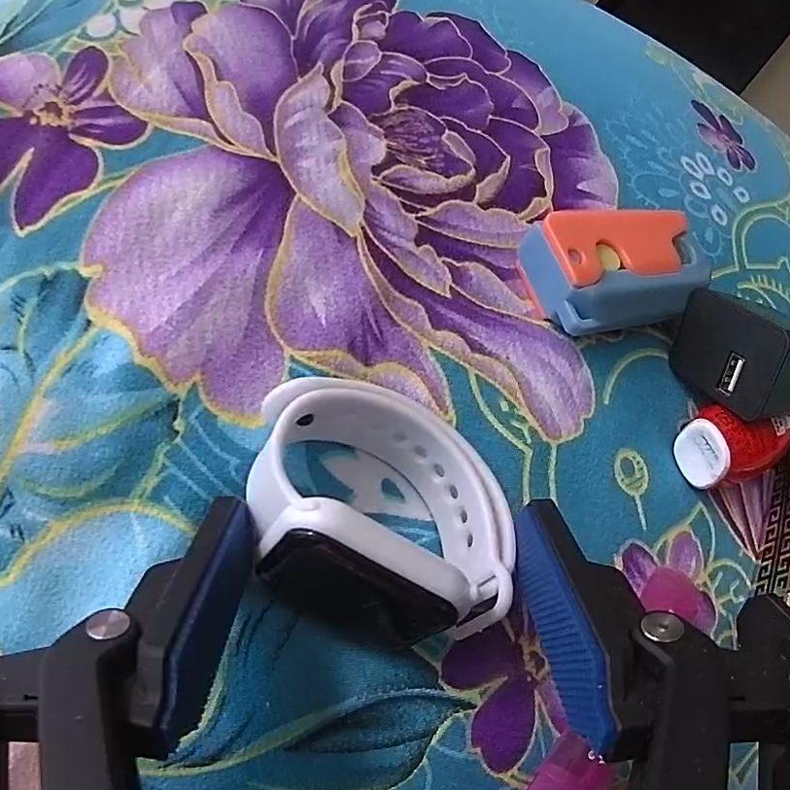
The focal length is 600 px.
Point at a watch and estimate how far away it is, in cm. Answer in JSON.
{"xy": [380, 534], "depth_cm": 10.4}
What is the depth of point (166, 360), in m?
0.133
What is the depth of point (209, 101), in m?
0.177
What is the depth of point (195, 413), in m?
0.130
